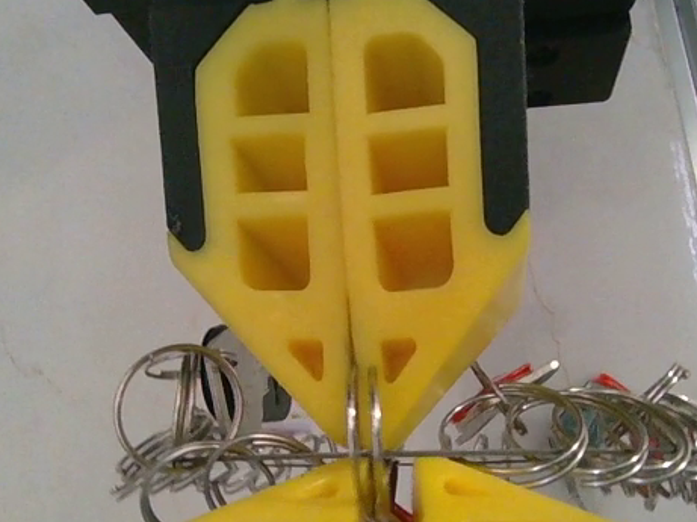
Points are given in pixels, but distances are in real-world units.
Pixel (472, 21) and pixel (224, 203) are 4.2cm apart.
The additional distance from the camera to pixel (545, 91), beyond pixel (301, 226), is 4.3cm.
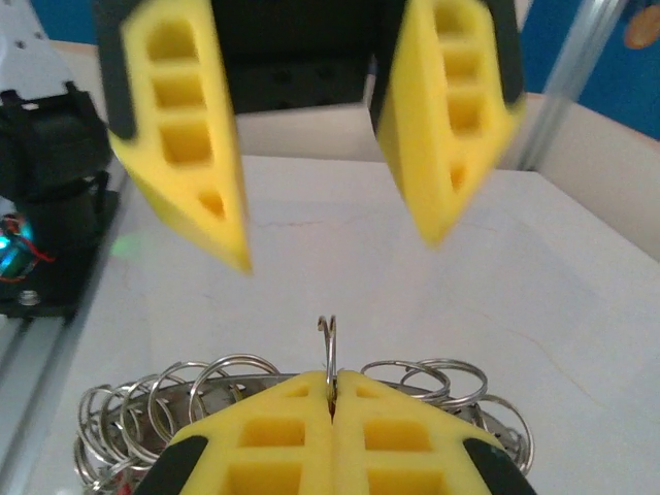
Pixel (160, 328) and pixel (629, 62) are 78.2cm apart.
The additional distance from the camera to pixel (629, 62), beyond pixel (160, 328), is 30.1cm.
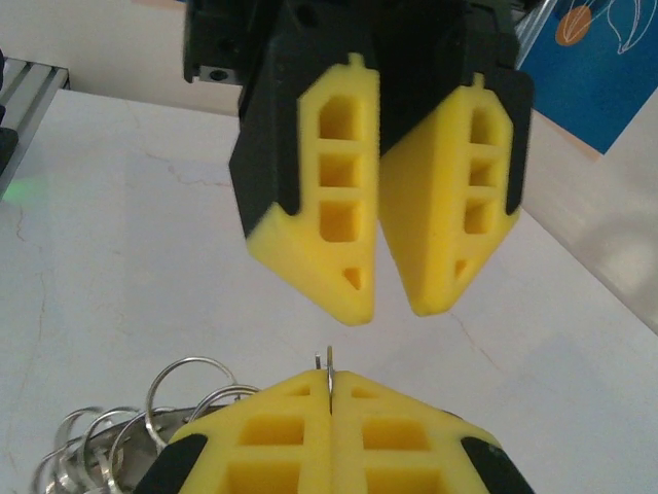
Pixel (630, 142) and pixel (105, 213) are 67.3cm apart.
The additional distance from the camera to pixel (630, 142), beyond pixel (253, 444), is 49.4cm.
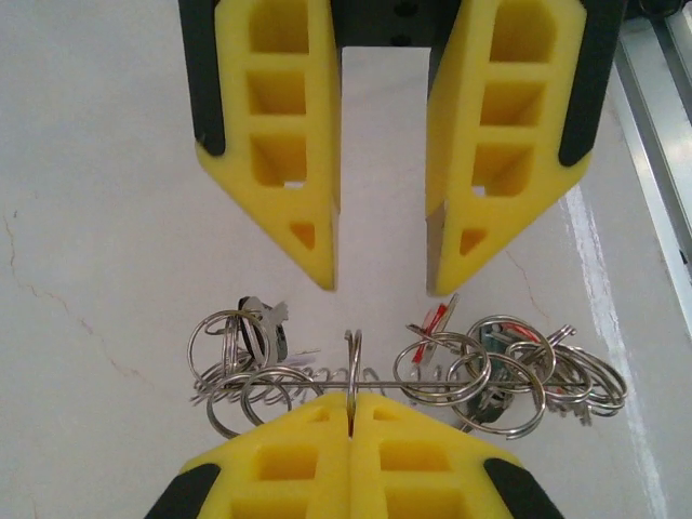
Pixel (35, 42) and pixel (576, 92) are 52.7cm apart.
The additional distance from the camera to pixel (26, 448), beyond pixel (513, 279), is 3.9cm.
